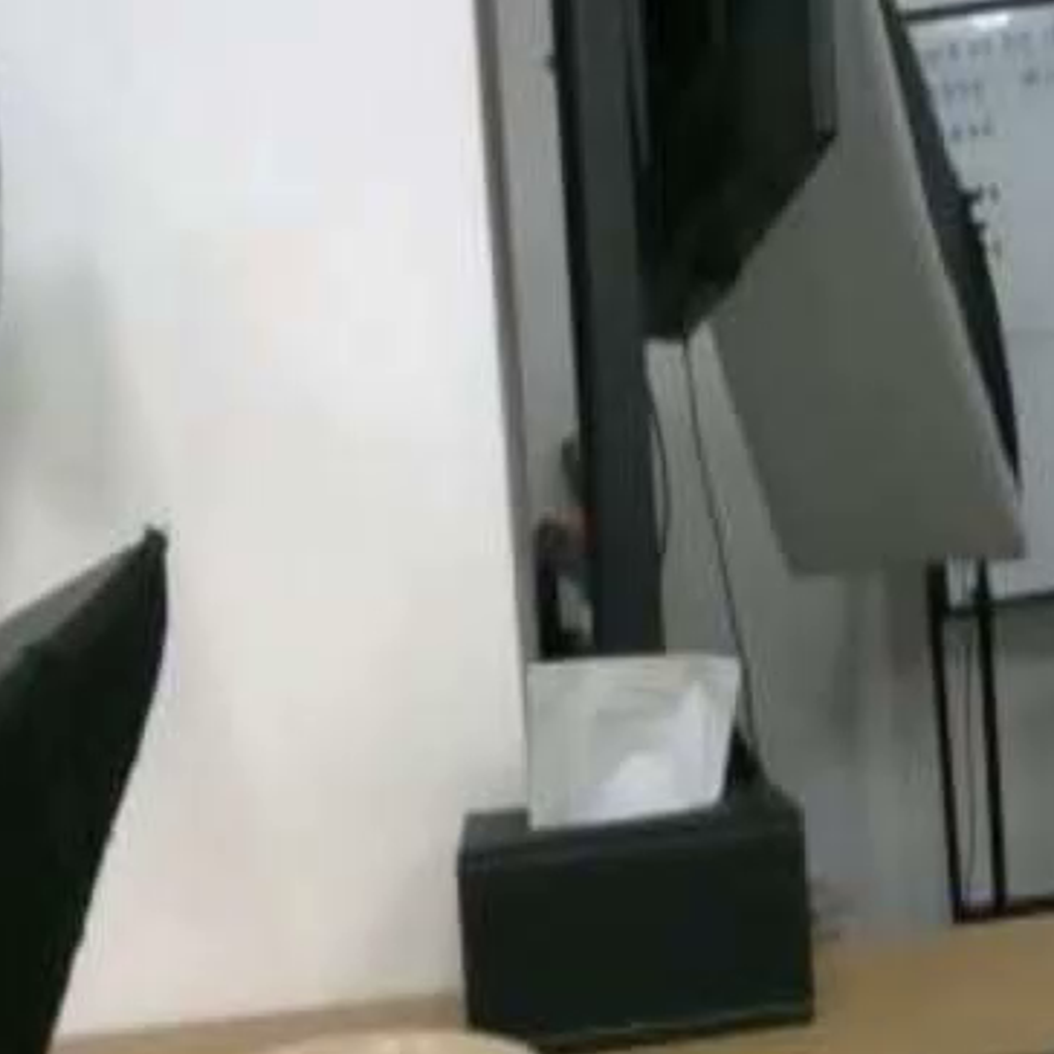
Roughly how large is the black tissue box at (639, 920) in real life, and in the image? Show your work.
True size ≈ 19.4 cm
Edge pixels: (465, 941), (807, 900)
Size in the image = √((807 − 465)² + (941 − 900)²) = 344 px
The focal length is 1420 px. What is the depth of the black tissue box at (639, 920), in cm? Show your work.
Depth = focal length × true size / size in the image = 1420 × 19.4 / 344 = 80.1 cm
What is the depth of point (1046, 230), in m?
2.990
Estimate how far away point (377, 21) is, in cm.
94.6
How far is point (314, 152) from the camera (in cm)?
94.8
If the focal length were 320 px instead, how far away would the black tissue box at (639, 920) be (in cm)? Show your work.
Depth = focal length × true size / size in the image = 320 × 19.4 / 344 = 18.0 cm
